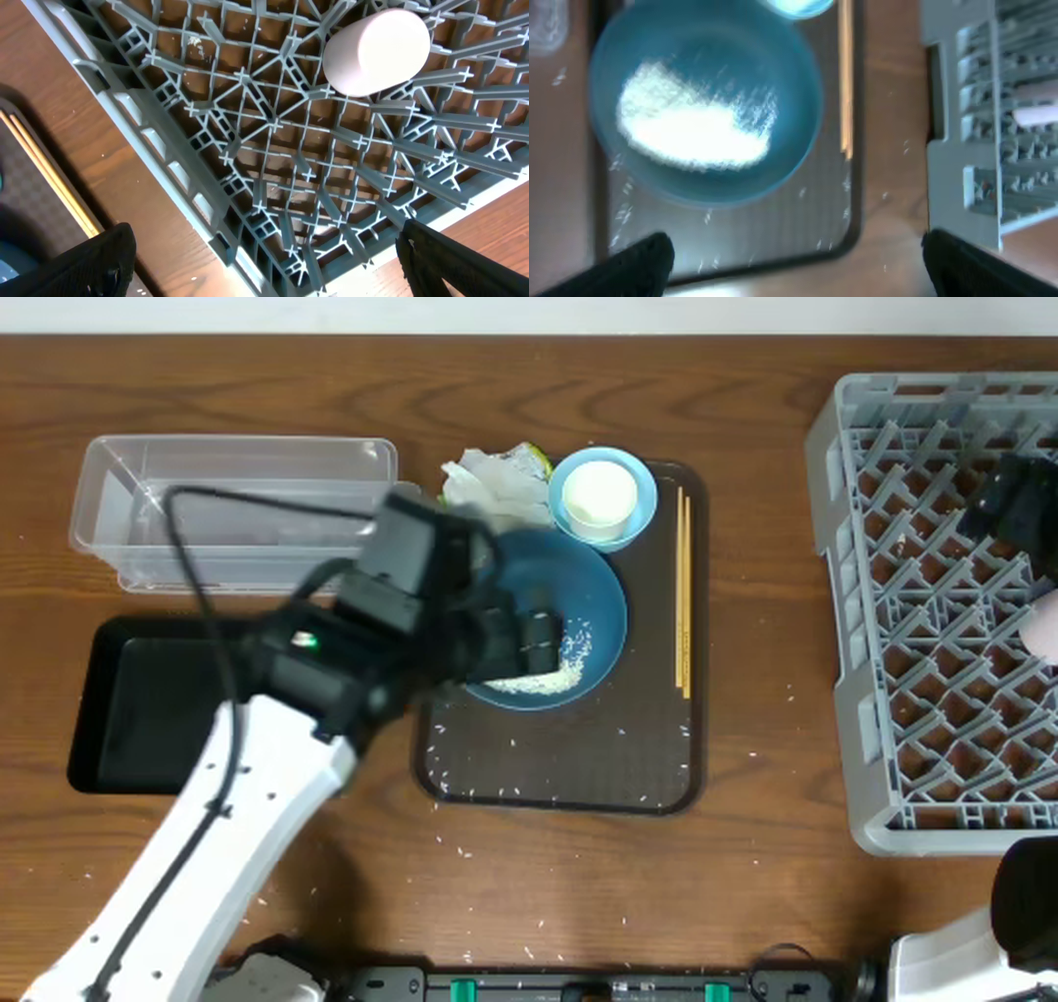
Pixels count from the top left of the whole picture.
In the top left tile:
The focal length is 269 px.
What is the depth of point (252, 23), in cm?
29.7
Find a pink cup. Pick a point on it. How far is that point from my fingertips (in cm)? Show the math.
Where the fingertips would meet: at (261, 245), depth ~ 9.5 cm
Pink cup: at (376, 50), depth ~ 20.9 cm
Ahead = object depth - fingertip depth = 20.9 - 9.5 = 11.4 cm
Right of the fingertips ~ 9.0 cm
Down from the fingertips ~ -11.0 cm
Distance = sqrt(ahead**2 + right**2 + down**2) = sqrt(11.4**2 + 9.0**2 + (-11.0)**2) = 18.2 cm
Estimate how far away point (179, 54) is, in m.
0.30
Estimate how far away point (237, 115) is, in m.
0.31
